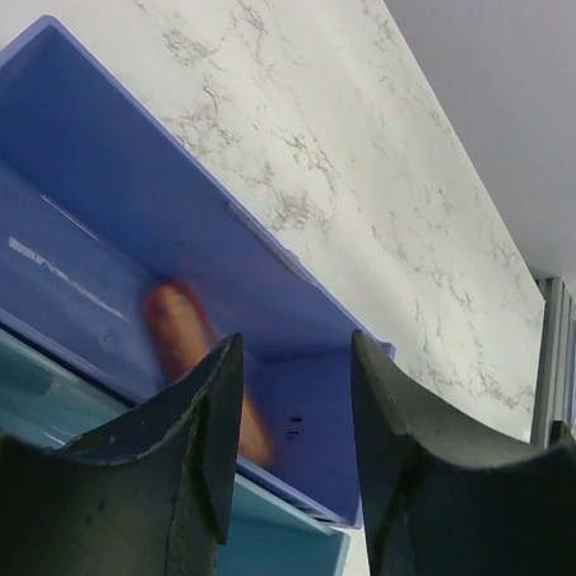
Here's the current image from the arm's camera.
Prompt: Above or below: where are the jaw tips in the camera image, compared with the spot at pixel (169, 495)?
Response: above

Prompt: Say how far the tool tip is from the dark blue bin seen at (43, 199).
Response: approx 4.4 inches

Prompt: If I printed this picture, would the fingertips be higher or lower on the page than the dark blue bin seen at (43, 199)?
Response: lower

